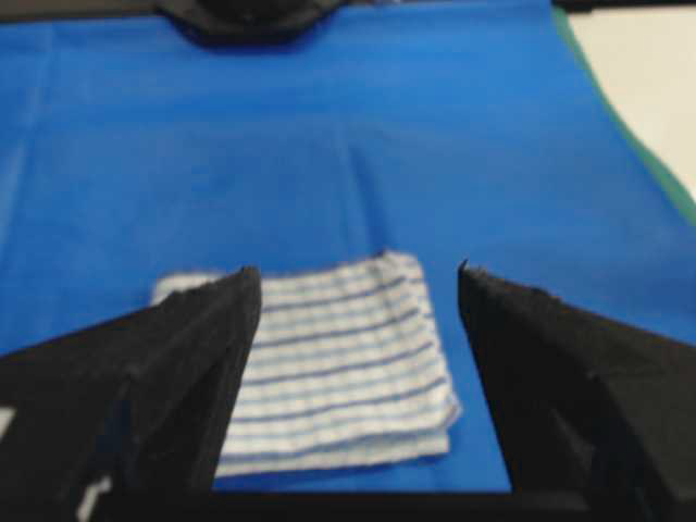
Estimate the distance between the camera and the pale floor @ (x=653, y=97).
643 mm, roughly.
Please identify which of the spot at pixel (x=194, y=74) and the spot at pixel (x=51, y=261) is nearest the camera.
The spot at pixel (x=51, y=261), by the look of it.
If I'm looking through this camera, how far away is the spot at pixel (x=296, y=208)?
Looks like 547 mm.
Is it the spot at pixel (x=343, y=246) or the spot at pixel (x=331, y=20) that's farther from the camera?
The spot at pixel (x=331, y=20), by depth.
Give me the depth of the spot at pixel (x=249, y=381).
The depth is 436 mm.
